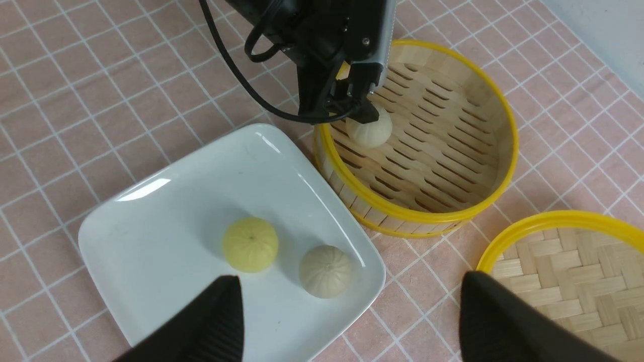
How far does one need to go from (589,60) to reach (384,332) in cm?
51.0

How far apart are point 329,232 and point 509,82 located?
34.3 centimetres

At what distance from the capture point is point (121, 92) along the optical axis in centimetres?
52.8

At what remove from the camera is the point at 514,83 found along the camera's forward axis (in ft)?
2.067

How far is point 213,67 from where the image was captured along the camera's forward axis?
0.562 meters

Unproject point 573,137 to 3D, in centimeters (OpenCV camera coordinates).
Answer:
(32.0, -6.9, 60.7)

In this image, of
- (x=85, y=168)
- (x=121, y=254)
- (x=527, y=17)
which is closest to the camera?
(x=121, y=254)

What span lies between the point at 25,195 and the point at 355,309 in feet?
1.157

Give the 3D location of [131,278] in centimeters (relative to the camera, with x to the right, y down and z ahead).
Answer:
(-19.4, 8.6, 44.4)

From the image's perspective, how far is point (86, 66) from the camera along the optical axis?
53.5 centimetres

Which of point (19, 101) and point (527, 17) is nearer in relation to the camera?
point (19, 101)

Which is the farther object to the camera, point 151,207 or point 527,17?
point 527,17

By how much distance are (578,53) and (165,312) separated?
0.653m

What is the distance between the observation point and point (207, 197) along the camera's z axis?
0.489 metres

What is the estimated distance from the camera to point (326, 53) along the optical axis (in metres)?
0.364

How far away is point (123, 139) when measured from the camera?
0.506m

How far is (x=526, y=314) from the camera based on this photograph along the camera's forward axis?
0.092 meters

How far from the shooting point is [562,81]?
646mm

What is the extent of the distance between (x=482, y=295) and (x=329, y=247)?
14.17 inches

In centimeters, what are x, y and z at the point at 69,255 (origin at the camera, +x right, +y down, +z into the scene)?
(-25.6, 6.5, 44.8)

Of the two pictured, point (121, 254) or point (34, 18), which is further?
point (34, 18)

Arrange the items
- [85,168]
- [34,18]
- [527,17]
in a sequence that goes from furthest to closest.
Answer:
[527,17] > [34,18] > [85,168]

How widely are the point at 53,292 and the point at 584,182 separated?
2.004 ft
